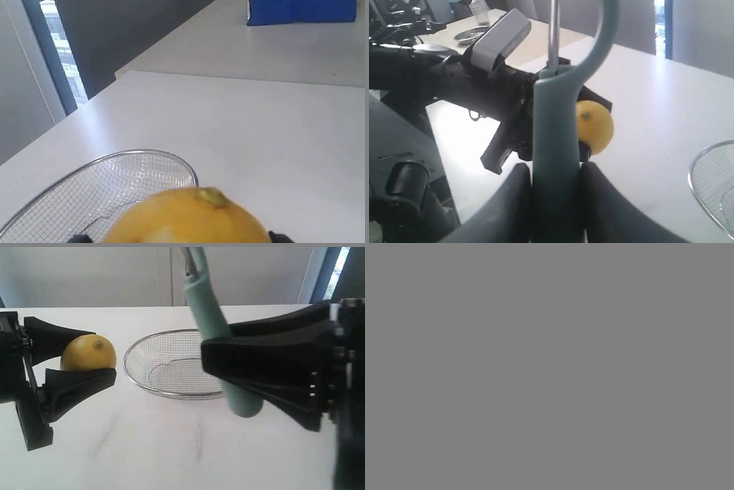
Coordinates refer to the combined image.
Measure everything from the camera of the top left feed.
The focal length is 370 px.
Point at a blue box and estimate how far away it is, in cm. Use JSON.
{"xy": [300, 8], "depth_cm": 95.5}
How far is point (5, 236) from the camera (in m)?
0.424
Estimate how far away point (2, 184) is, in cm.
63.3
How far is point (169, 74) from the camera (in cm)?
88.5
